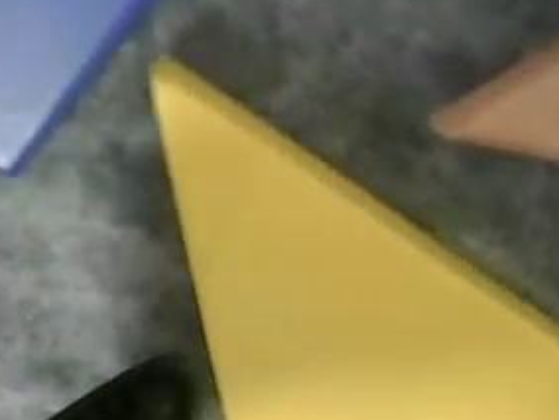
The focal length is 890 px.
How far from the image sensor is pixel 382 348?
4.20 inches

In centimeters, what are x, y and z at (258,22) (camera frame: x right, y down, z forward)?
(-0.2, -2.0, 9.8)

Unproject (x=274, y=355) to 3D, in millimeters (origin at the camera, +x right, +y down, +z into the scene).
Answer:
(-1, 18, 107)

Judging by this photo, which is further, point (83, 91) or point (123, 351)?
point (123, 351)

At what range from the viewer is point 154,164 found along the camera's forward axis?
0.344 ft

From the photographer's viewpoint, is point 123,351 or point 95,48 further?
point 123,351

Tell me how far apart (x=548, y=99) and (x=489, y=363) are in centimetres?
3.4

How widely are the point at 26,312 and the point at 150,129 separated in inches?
1.19

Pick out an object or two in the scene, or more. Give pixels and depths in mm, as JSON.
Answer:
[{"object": "yellow triangle", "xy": [357, 357], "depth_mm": 107}]

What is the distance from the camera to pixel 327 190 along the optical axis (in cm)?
9.9

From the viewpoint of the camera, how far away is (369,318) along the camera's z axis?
0.345 feet

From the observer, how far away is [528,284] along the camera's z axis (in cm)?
11.1

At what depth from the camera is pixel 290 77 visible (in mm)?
100

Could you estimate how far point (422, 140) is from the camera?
0.340 feet

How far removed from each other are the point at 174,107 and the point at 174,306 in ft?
0.095

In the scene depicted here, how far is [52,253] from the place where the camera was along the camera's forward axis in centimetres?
11.0

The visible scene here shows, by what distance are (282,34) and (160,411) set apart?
4.7 centimetres
